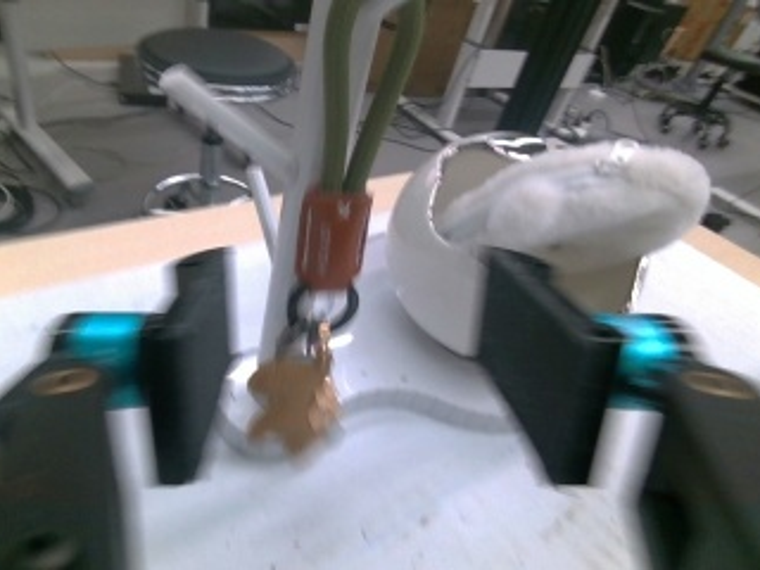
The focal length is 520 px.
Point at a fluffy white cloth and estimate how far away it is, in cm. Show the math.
Position in the image: (585, 207)
Endpoints: (441, 232), (708, 188)
Apparent size = √((708 − 441)² + (232 − 188)²) = 271 px
True size ≈ 11.5 cm
Depth = focal length × true size / apparent size = 520 × 11.5 / 271 = 22.1 cm
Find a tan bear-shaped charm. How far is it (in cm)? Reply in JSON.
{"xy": [302, 385], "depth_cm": 18.9}
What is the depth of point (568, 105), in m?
2.925
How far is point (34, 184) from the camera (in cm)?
141.1
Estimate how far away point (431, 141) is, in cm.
228.0
